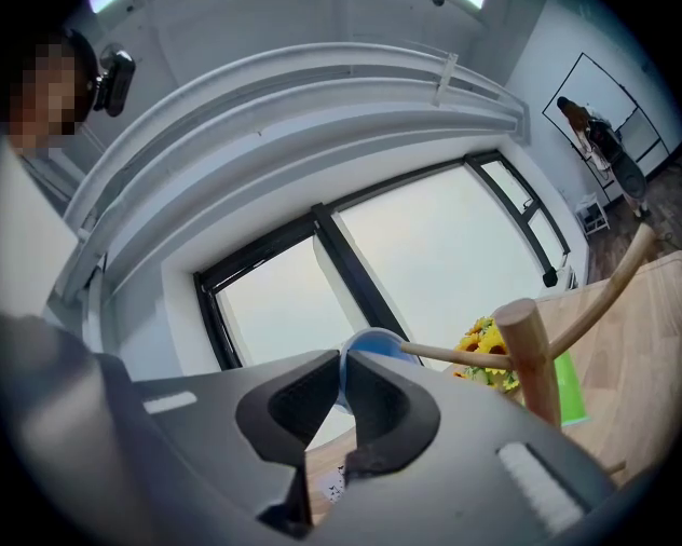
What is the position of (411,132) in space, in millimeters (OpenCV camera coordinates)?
(516, -1034, 906)

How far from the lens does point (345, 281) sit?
0.89 meters

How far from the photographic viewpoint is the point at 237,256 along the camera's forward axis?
3.058 feet

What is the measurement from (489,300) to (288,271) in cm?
136.6

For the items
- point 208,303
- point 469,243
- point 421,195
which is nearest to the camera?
point 208,303

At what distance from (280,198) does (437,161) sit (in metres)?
1.38

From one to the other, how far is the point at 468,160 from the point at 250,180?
6.461 feet

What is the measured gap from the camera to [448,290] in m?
0.92

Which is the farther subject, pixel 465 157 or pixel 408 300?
pixel 465 157

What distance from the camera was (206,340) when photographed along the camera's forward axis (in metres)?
0.72

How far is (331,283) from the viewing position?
0.96m

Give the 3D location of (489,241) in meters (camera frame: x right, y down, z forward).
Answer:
(1.191, -0.251, 1.018)

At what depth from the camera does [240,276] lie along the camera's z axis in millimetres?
901

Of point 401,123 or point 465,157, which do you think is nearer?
point 401,123

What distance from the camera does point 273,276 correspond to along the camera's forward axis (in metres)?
0.94

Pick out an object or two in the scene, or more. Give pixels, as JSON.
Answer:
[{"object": "blue cup", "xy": [367, 344]}, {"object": "green cup", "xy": [569, 390]}, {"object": "wooden mug tree", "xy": [528, 363]}]

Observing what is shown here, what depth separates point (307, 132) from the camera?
28.39 inches

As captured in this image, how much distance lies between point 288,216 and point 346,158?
1.597 ft
